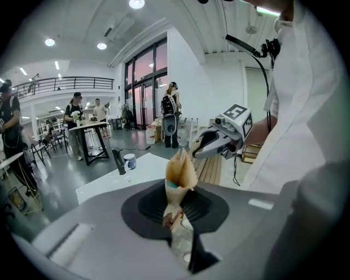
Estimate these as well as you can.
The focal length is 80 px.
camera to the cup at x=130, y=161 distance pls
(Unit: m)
0.48 m
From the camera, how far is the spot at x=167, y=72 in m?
2.51 m
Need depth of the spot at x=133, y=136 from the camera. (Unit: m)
3.22 m
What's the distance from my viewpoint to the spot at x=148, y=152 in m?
1.93 m
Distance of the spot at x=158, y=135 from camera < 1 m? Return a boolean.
false
